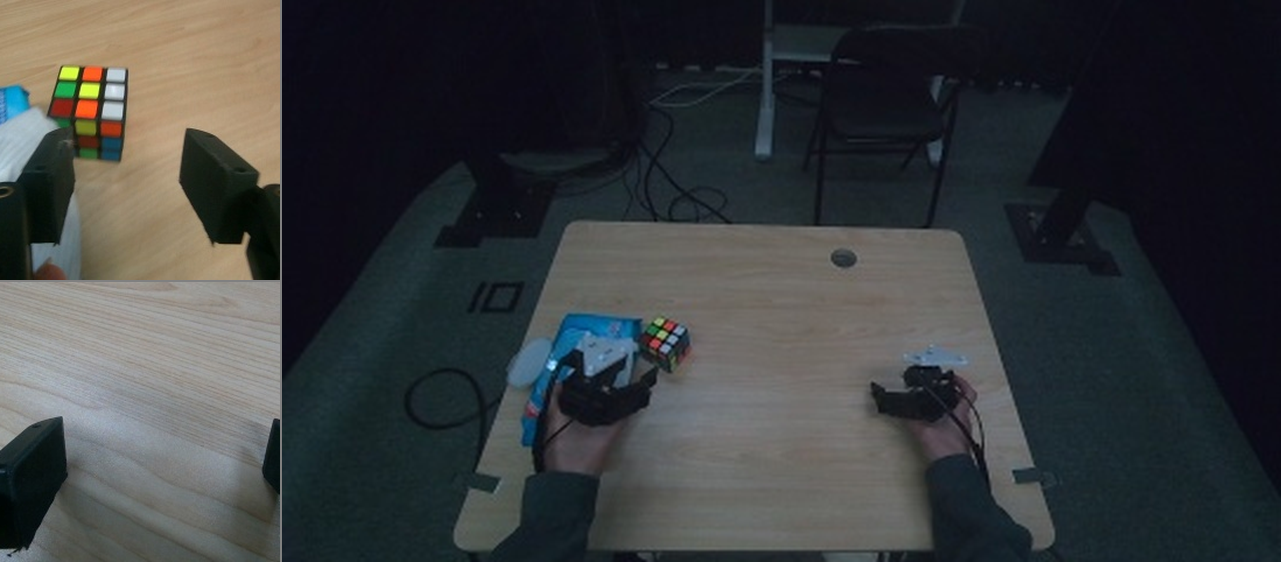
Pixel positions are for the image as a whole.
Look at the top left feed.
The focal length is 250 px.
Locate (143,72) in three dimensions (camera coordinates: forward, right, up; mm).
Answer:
(288, 3, 75)

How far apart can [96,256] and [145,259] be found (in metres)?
0.035

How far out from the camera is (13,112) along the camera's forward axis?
0.522ft

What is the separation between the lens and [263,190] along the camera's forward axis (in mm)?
74

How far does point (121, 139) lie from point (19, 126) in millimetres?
75

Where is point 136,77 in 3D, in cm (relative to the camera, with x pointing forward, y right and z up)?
(28.3, -0.6, 6.9)

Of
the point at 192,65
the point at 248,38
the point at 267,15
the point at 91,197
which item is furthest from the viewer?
the point at 267,15

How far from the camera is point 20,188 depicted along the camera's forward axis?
66mm

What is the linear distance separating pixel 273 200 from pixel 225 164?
1.6 centimetres

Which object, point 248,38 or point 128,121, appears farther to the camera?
point 248,38

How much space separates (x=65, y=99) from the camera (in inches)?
7.08

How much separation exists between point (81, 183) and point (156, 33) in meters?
0.227

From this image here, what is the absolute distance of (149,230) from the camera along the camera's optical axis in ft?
0.631

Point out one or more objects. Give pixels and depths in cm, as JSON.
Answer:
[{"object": "scrambled puzzle cube", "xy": [91, 110], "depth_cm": 17.7}]

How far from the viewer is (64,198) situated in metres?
0.083

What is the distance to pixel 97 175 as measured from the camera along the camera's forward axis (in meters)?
0.212

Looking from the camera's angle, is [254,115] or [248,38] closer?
[254,115]

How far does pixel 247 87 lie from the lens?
28.9 cm
